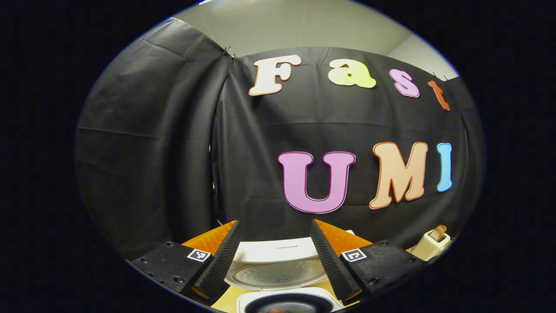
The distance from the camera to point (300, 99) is 57 cm.
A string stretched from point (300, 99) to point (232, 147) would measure 39 cm.
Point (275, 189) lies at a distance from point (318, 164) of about 21 cm.
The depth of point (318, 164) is 54 cm.
